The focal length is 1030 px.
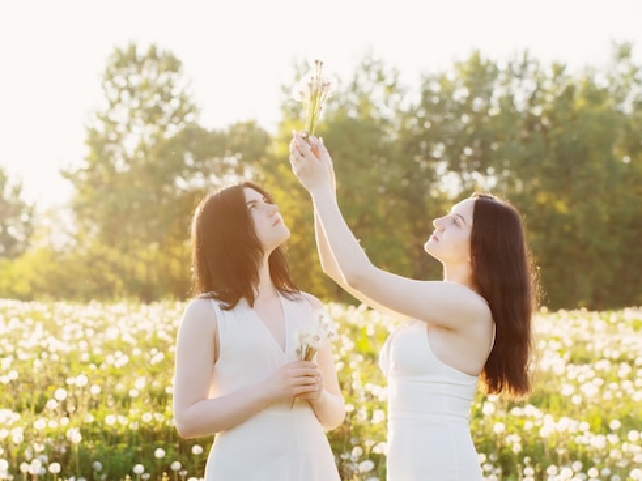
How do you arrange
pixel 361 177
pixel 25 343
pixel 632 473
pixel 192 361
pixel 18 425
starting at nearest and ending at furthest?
pixel 192 361, pixel 632 473, pixel 18 425, pixel 25 343, pixel 361 177

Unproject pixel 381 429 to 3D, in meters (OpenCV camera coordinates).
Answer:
(0.55, 1.72, 9.41)

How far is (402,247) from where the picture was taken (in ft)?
138

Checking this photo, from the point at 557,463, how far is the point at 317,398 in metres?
5.59

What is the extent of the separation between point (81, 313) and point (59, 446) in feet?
22.5

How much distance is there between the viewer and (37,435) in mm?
8627

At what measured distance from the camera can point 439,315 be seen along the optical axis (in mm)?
4146

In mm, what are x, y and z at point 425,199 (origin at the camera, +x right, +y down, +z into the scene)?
(4481, -1766, 44297)

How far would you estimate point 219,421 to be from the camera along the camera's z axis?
3941 mm

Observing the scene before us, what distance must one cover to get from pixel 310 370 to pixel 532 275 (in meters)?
1.25

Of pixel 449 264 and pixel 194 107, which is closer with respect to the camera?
pixel 449 264

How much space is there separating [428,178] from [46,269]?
1696 centimetres

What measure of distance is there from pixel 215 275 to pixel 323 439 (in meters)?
0.82

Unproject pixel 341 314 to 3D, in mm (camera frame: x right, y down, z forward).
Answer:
(325, 1148, 16017)

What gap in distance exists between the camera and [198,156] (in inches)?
1692

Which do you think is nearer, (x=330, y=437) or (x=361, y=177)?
(x=330, y=437)

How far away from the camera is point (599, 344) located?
47.9ft

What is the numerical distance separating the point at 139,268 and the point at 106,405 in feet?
107

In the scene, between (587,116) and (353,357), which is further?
(587,116)

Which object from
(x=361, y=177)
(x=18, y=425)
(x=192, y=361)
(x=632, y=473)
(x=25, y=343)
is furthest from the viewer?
(x=361, y=177)

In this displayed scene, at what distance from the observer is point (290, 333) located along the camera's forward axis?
4.17m

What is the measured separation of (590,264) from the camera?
4392 centimetres

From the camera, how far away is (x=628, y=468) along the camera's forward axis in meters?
8.81
